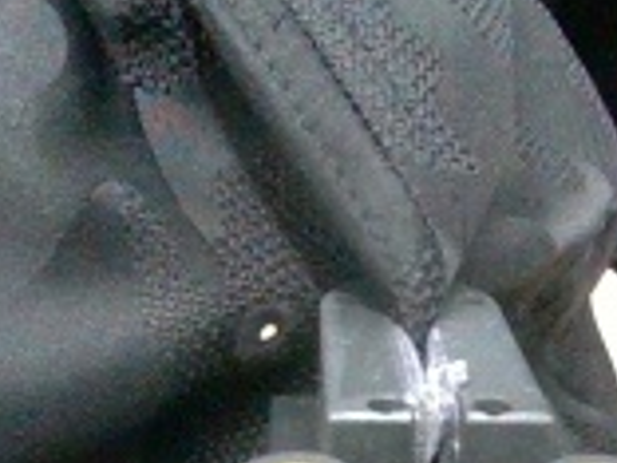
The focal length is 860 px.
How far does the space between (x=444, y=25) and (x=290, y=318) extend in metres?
0.050

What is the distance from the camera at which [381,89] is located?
0.379 ft

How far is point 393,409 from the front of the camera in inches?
3.21

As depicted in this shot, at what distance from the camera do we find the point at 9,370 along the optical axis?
0.101 m

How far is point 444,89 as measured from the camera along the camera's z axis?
0.405 feet

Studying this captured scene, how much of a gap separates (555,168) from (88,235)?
0.266 ft

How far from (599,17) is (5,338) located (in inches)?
67.67

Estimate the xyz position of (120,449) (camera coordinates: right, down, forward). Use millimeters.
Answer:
(-25, 29, 111)

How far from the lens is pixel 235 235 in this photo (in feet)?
0.379

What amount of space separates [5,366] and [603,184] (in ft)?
0.347

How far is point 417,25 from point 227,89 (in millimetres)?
30

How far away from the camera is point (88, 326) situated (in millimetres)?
106

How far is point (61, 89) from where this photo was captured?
11.7cm

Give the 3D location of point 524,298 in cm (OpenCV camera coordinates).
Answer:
(3.5, 1.1, 13.7)

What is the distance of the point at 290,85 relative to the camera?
109mm

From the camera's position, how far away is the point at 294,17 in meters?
0.115

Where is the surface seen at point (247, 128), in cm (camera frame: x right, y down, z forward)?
(-0.8, -1.3, 11.6)
